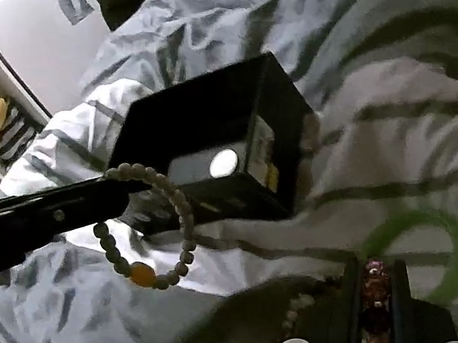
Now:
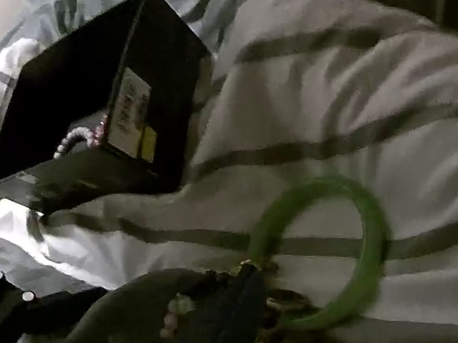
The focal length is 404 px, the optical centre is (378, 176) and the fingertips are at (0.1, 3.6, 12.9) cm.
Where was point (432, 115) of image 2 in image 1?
out of view
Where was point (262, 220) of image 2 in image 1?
[366, 241]
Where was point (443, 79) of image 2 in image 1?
out of view
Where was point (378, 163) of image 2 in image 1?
out of view
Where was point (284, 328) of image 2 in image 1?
[388, 315]
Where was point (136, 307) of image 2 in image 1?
[258, 306]
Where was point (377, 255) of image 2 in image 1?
out of view
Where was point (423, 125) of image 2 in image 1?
out of view
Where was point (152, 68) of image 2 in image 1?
[273, 117]
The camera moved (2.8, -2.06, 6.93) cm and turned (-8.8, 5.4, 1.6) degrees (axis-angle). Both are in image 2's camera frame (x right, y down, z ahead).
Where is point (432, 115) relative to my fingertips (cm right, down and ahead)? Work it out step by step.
Match in image 1: out of view, so can't triangulate
Depth by eye ≈ 14.8 cm
Right of the camera = (x - centre x) · depth / focal length = (432 - 378) · 14.8 / 404 = 2.0 cm
Down from the camera = (y - centre y) · depth / focal length = (115 - 176) · 14.8 / 404 = -2.2 cm
From the fingertips = (right, down, depth) - fingertips = (2.0, -2.2, 14.8) - (0.1, 3.6, 12.9) = (1.9, -5.8, 1.9) cm
Between the fingers? no
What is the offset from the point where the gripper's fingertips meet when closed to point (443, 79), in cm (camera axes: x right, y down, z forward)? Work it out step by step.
Match in image 1: out of view, so can't triangulate
Depth by eye ≈ 15.1 cm
Right of the camera ≈ 2.5 cm
Down from the camera ≈ -3.8 cm
From the fingertips = (right, down, depth) - fingertips = (2.5, -3.8, 15.1) - (0.1, 3.6, 12.9) = (2.4, -7.4, 2.2) cm
Between the fingers? no
